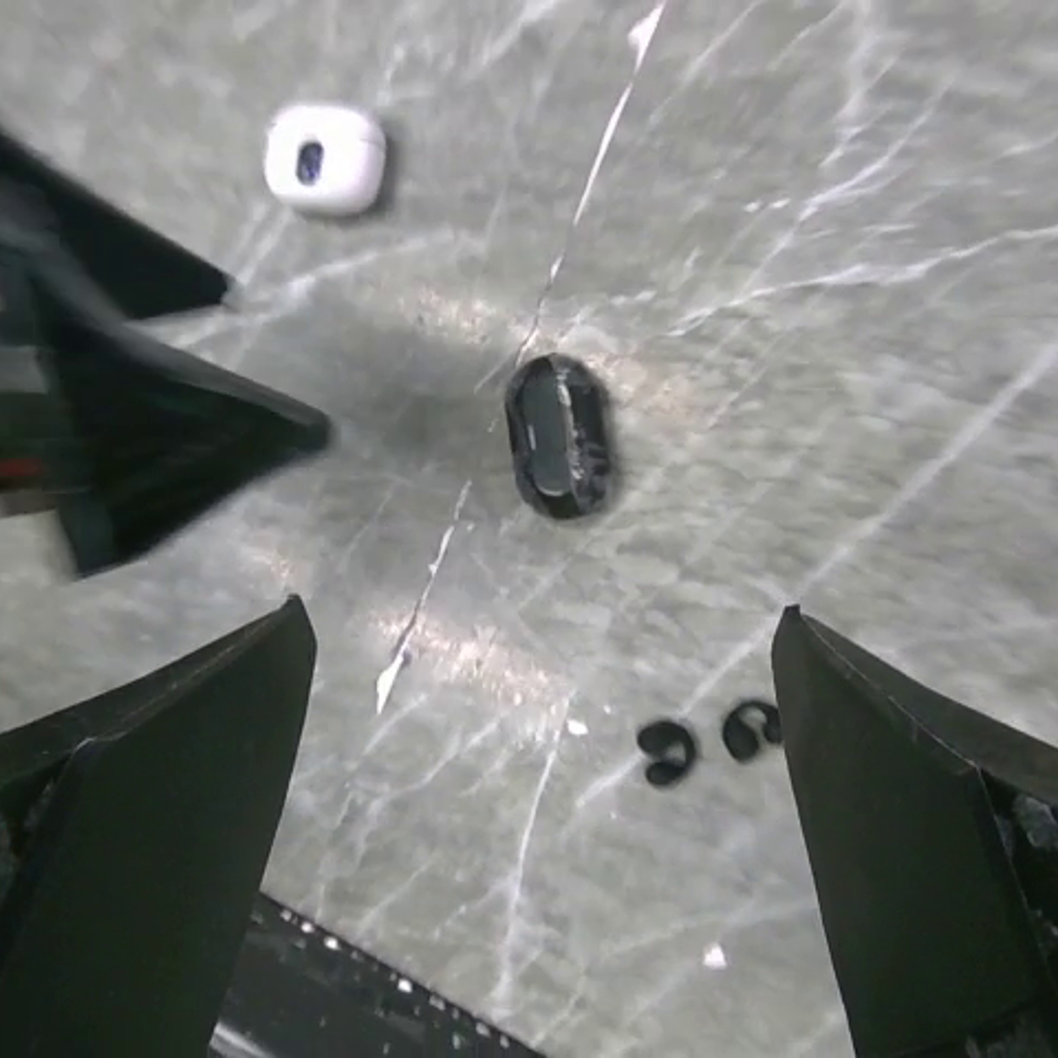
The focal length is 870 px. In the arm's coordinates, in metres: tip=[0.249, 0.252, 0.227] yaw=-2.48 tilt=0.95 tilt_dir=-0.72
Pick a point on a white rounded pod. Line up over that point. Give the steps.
White rounded pod: at (325, 159)
Going straight down, the gripper lands at: (692, 596)
Offset right in the image ≈ -0.153 m
Offset up in the image ≈ 0.188 m
Image right, in the arm's axes = (cos(yaw), sin(yaw)) = (cos(-2.48), sin(-2.48)) = (-0.789, -0.614)
Image up, in the arm's axes = (-sin(yaw), cos(yaw)) = (0.614, -0.789)
Move = offset right × image right + offset up × image up = -0.153 × (-0.789, -0.614) + 0.188 × (0.614, -0.789) = (0.236, -0.054) m
Goal = tip + move = (0.249, 0.252) + (0.236, -0.054) = (0.485, 0.198) m
Distance to move = √(0.236² + (-0.054)²) = 0.242 m
Lined up before the move (within 0.02 m)? 0.242 ≥ 0.02, so no
